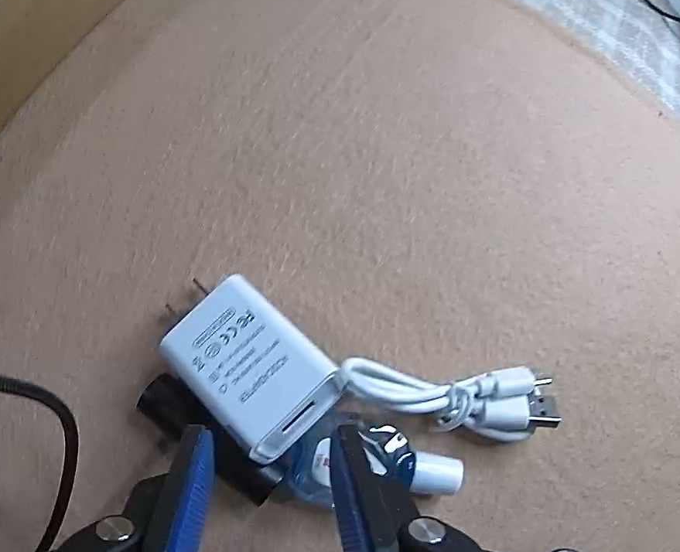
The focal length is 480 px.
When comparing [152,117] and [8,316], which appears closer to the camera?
[8,316]

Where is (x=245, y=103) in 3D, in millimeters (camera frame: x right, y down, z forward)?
(-38, -73, 190)

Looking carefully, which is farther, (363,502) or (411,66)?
(411,66)

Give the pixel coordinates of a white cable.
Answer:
[452, 397]

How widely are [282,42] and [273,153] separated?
0.207 feet

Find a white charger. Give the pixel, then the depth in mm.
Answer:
[247, 370], 129 mm

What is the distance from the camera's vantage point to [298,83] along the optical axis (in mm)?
195

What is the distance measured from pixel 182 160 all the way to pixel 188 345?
0.271ft

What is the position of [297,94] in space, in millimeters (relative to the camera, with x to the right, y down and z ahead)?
(-16, -77, 193)

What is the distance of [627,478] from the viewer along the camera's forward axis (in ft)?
0.520

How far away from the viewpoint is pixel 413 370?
6.43 inches

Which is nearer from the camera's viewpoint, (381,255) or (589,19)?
(381,255)

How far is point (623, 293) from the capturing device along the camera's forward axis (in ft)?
0.596

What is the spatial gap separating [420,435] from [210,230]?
10.5 cm

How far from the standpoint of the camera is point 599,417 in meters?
0.165

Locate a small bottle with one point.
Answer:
(375, 460)

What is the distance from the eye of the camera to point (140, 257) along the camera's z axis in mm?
166

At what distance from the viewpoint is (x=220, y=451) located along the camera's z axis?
0.447 ft

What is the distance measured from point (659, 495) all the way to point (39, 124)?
323mm

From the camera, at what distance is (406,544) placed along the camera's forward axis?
0.073 meters
